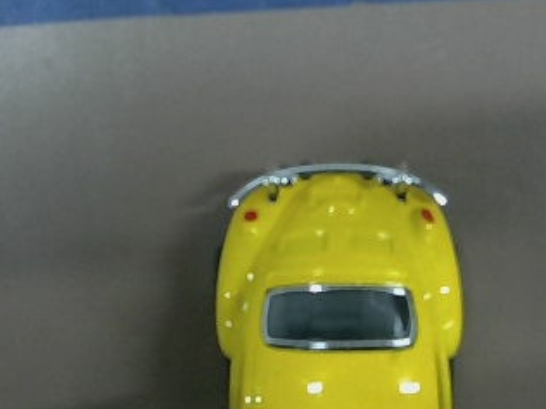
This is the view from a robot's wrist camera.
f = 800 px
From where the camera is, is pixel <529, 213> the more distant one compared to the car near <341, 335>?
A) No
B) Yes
B)
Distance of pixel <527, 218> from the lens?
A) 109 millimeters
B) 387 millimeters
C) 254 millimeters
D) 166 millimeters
D)
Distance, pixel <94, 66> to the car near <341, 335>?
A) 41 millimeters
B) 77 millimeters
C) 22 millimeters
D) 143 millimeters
B)
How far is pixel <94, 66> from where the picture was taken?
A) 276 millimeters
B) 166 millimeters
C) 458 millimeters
B)
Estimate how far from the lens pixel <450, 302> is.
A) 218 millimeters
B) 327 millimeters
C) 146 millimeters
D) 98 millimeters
C)
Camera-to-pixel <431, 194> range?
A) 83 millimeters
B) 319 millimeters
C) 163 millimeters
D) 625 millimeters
C)
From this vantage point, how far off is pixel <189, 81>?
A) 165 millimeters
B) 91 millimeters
A)
